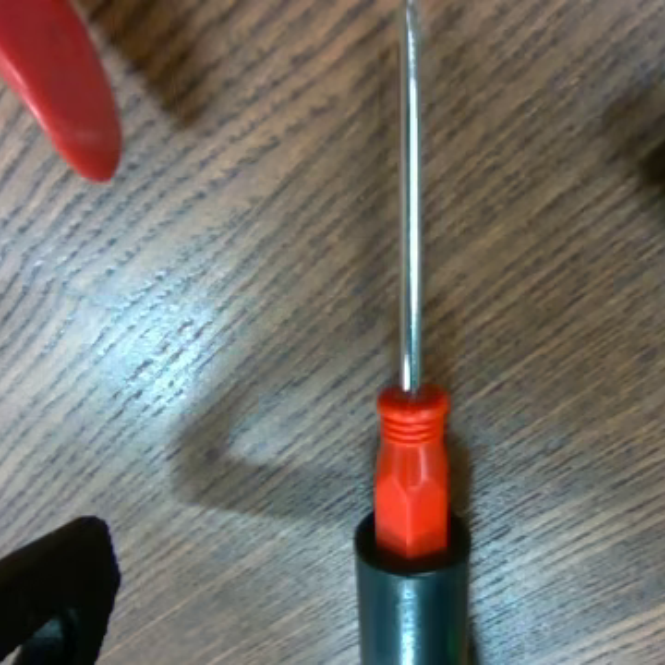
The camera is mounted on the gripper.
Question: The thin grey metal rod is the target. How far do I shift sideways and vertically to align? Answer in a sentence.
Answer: Jog 1 millimeter right and 74 millimeters up.

